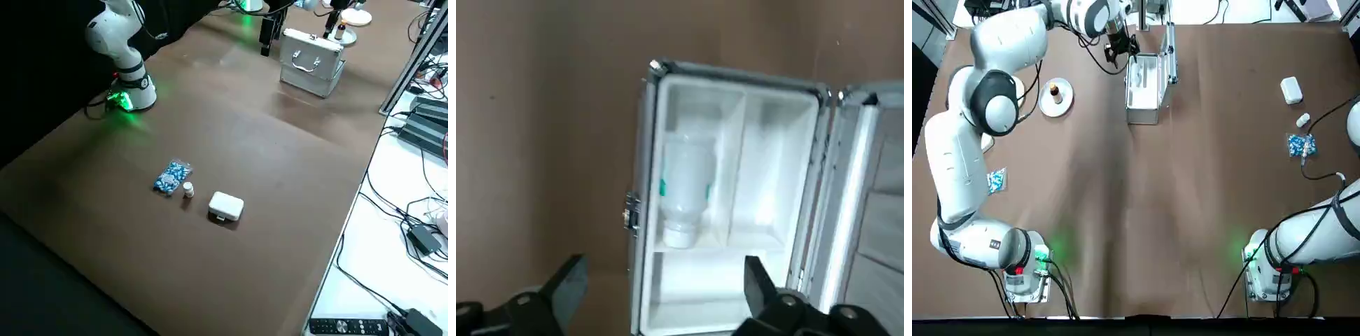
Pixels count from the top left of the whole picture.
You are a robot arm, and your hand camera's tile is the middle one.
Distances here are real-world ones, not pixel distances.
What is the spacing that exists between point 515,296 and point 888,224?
0.855ft

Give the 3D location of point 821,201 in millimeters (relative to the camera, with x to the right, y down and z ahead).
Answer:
(130, 28, 250)

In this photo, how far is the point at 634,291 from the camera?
23.4 cm

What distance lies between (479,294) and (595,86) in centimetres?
28.2

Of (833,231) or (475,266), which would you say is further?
(475,266)

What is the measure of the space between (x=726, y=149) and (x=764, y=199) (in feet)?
0.242

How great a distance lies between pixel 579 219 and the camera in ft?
1.078

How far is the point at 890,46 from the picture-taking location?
1.222ft

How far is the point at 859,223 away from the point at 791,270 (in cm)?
7.8

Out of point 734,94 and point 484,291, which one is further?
point 484,291

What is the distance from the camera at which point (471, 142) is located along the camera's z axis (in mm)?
288

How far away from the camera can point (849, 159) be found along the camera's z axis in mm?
243

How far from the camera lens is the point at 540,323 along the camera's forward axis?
0.257 ft

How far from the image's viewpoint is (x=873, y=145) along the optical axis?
236mm

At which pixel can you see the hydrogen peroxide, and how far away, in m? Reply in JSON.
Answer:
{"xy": [688, 189], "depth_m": 0.220}

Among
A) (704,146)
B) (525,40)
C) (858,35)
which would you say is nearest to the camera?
(704,146)

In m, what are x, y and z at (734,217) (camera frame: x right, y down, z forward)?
(0.054, 0.047, 0.279)

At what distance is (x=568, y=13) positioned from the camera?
28.3 cm

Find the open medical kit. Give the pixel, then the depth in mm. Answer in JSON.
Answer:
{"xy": [725, 203], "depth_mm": 257}
